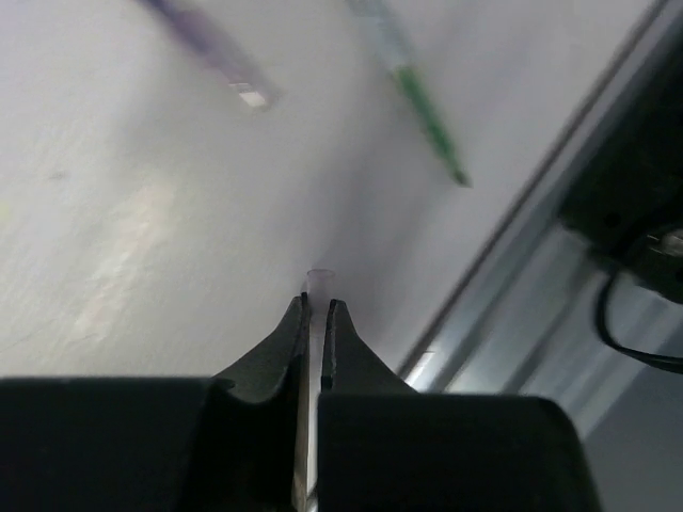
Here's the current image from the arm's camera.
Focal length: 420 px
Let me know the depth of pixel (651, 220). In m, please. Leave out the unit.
0.149
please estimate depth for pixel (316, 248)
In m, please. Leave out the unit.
0.148
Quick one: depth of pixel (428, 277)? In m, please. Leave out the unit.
0.156
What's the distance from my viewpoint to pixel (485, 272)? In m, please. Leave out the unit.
0.158
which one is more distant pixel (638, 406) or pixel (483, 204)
pixel (638, 406)
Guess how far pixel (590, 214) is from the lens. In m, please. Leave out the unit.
0.146
